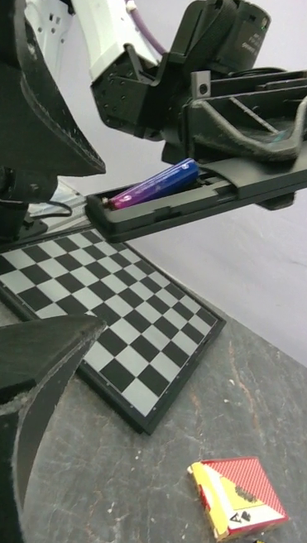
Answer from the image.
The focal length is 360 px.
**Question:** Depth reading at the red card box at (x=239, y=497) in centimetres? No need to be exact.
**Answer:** From the look of it, the red card box at (x=239, y=497) is 38 cm from the camera.

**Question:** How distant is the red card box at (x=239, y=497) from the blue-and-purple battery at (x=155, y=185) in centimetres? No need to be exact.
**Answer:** The estimated distance from the red card box at (x=239, y=497) to the blue-and-purple battery at (x=155, y=185) is 36 cm.

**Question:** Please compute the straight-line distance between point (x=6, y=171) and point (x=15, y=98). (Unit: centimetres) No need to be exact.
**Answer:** distance from point (x=6, y=171) to point (x=15, y=98) is roughly 42 cm

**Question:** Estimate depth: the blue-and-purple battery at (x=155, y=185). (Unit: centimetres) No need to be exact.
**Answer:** In this image, the depth of the blue-and-purple battery at (x=155, y=185) is roughly 15 cm.

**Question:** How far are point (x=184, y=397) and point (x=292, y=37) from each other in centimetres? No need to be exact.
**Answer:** In the real scene, point (x=184, y=397) and point (x=292, y=37) are separated by 61 cm, point to point.

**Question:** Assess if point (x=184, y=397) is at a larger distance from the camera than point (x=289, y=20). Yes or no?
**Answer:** No.

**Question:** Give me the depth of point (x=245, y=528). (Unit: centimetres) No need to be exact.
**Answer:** The estimated depth of point (x=245, y=528) from the camera is 36 cm.

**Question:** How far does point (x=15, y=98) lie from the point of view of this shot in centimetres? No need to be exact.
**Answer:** Point (x=15, y=98) is at a depth of 7 cm.

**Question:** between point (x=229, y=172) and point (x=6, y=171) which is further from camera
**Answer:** Between point (x=229, y=172) and point (x=6, y=171), the one lying at greater depth is point (x=6, y=171).

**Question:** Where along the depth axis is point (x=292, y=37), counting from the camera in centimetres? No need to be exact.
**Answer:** Looking through the camera, point (x=292, y=37) is about 59 cm away.

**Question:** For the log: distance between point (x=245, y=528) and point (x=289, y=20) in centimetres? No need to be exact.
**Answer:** The distance from point (x=245, y=528) to point (x=289, y=20) is 72 cm.

